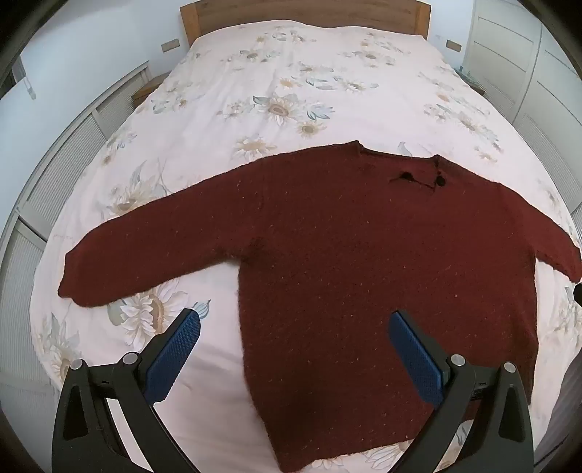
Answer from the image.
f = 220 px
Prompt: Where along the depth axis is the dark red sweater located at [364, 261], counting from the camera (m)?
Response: 0.262

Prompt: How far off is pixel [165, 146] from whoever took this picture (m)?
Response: 0.422

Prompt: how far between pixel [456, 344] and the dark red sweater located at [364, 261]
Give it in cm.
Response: 16.6

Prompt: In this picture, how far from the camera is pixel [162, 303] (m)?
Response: 0.255

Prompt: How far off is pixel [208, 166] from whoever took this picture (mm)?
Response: 369

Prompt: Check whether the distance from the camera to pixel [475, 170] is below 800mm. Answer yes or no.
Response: Yes

